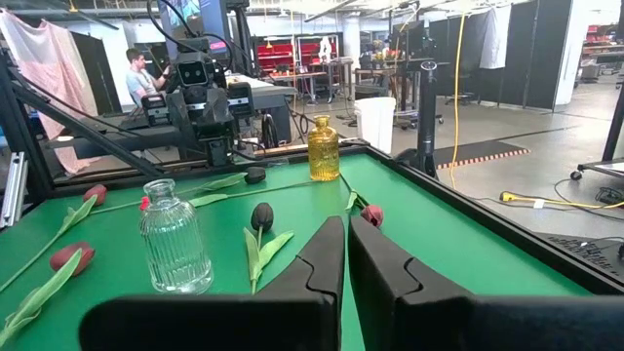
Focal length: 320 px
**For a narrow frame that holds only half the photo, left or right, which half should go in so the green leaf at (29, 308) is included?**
left

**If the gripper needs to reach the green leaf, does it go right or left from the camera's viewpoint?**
left

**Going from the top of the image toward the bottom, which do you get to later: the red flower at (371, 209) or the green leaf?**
the green leaf

